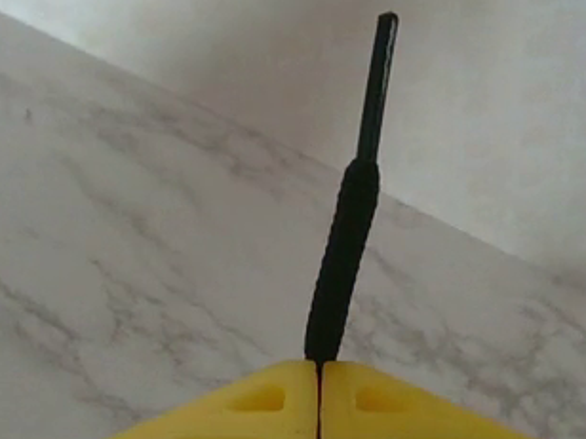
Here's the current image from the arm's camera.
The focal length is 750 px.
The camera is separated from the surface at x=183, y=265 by 48.7 cm.
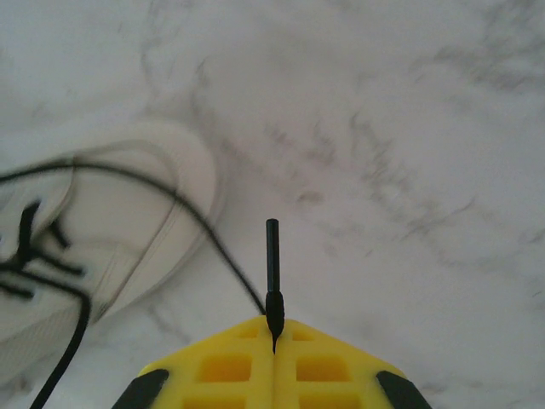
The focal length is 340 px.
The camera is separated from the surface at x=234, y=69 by 21.1 cm.
